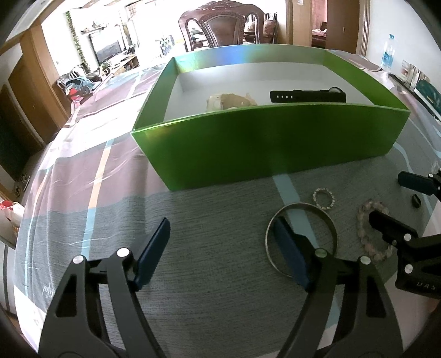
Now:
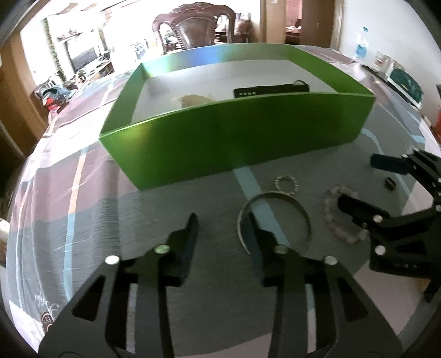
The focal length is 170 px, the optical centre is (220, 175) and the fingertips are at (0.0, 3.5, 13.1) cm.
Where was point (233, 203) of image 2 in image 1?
[270, 212]
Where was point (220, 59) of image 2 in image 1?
[255, 59]
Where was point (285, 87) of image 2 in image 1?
[322, 94]
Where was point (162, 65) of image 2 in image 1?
[195, 61]
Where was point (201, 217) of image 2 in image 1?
[239, 225]
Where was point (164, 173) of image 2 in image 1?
[198, 175]
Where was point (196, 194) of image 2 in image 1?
[232, 199]
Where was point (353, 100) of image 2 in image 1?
[389, 114]
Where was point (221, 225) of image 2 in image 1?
[259, 235]
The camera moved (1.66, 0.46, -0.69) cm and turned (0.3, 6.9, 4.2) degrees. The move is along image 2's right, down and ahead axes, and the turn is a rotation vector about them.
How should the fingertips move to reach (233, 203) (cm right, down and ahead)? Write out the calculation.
Same point in image 1: (270, 212)
Lens distortion: too large to triangulate
Depth by eye ≈ 14.0 cm
Right of the camera = (x - centre x) × depth / focal length = (233 - 220) × 14.0 / 170 = 1.1 cm
Down from the camera = (y - centre y) × depth / focal length = (203 - 175) × 14.0 / 170 = 2.3 cm
From the fingertips = (right, down, depth) - fingertips = (1.1, 2.3, 14.0) - (0.0, 3.5, 13.1) = (1.1, -1.2, 0.9) cm
Is that point where the fingertips would close? maybe
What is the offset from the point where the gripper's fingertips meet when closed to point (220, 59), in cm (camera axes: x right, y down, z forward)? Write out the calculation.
Same point in image 1: (255, 59)
Lens distortion: too large to triangulate
Depth by eye ≈ 24.1 cm
Right of the camera ≈ -0.1 cm
Down from the camera ≈ -19.7 cm
From the fingertips = (right, down, depth) - fingertips = (-0.1, -19.7, 24.1) - (0.0, 3.5, 13.1) = (-0.1, -23.2, 11.0) cm
Is that point where the fingertips would close? no
